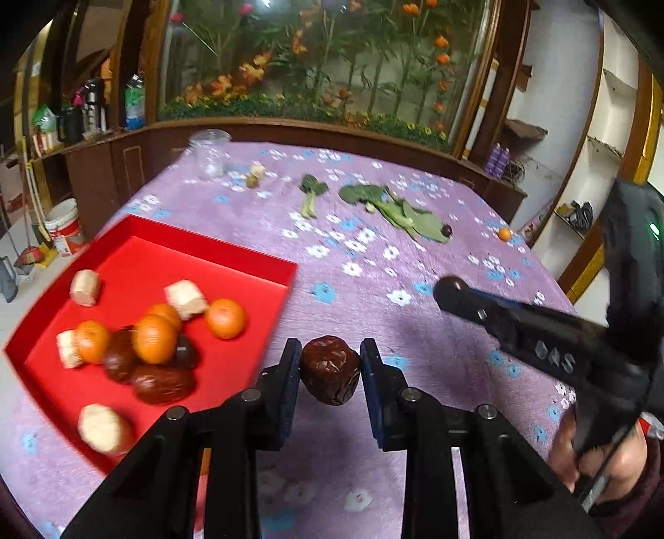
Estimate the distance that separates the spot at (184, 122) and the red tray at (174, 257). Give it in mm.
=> roughly 1211 mm
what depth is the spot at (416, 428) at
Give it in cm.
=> I'd say 6.1 cm.
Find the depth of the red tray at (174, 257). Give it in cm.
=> About 25.1 cm.
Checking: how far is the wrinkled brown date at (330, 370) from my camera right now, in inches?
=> Maybe 4.2 in.
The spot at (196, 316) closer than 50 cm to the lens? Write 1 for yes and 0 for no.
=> 1
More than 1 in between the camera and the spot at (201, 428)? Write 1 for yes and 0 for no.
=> 1
